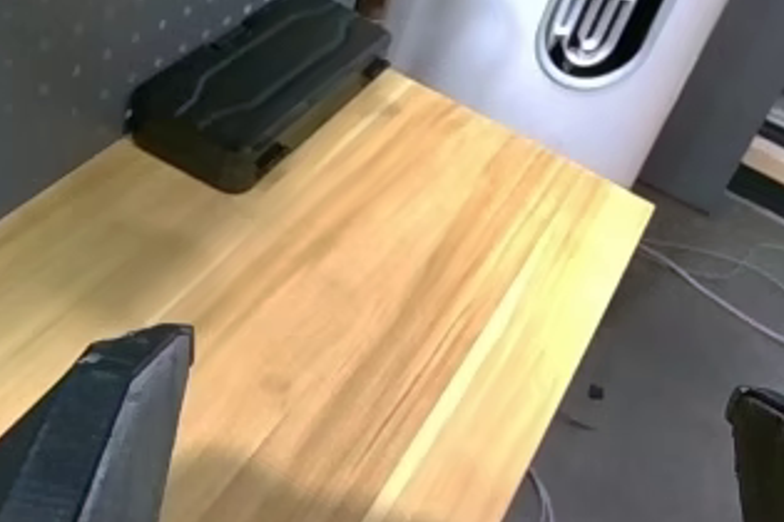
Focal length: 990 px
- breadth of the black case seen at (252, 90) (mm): 83
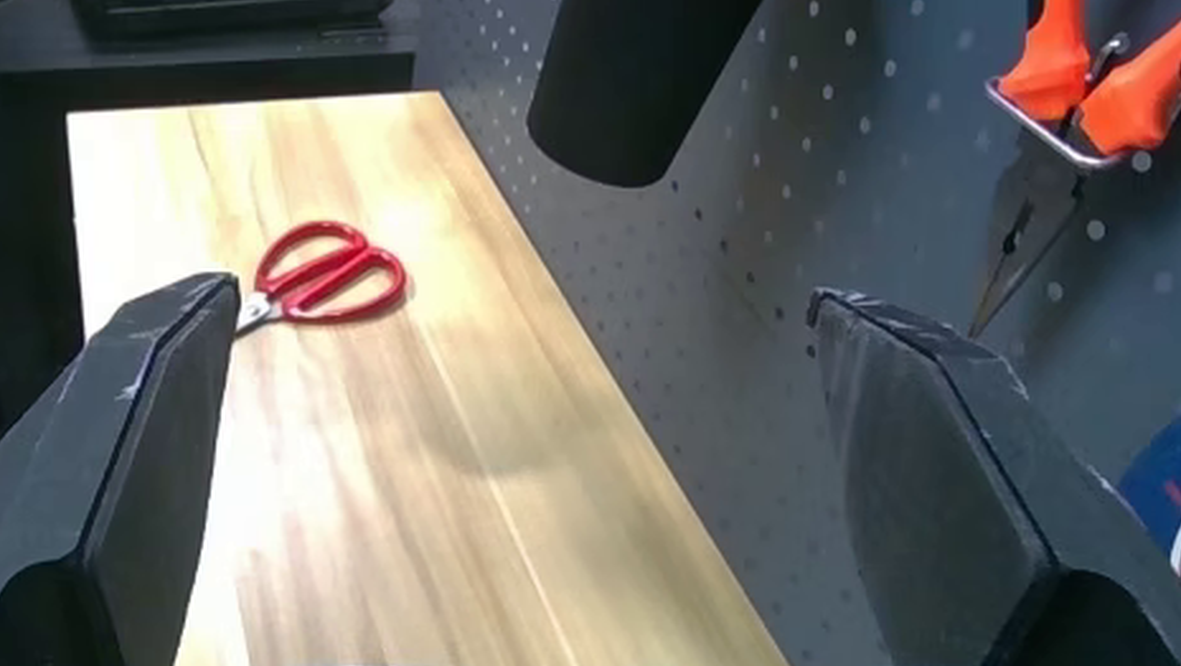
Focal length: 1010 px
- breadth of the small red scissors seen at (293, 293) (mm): 94
